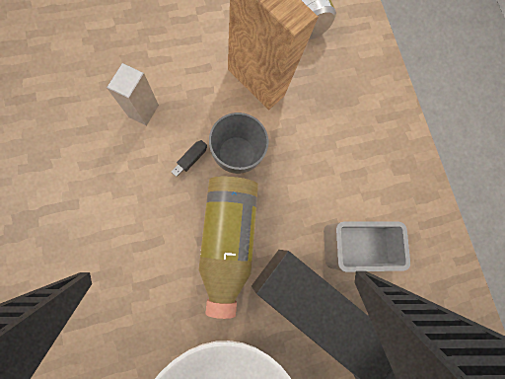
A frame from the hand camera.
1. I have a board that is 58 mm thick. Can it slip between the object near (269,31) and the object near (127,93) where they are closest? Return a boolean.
true
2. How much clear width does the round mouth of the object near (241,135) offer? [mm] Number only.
58
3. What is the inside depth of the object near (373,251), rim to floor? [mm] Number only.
33
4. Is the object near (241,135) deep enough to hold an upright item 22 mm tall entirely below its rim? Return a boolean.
true
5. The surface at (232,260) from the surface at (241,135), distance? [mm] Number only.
151
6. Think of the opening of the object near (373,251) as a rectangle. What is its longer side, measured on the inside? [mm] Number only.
69
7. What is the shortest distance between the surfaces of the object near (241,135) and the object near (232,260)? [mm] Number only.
9
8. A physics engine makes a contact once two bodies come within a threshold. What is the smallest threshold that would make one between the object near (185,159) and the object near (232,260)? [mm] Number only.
33
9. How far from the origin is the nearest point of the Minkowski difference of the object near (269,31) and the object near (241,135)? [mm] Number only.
39
